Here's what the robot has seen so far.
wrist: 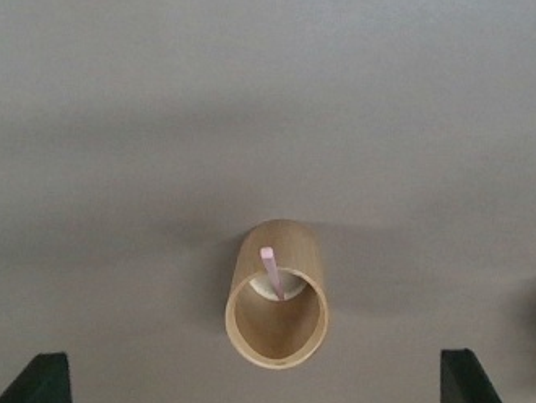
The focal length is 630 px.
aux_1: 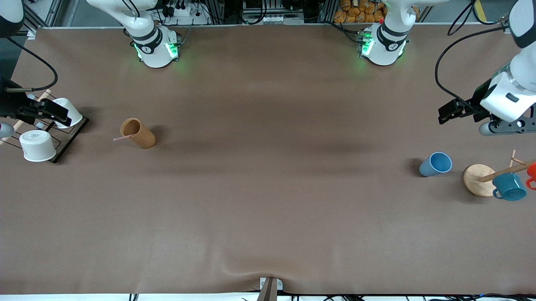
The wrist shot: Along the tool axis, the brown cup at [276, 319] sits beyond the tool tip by 37 centimeters.
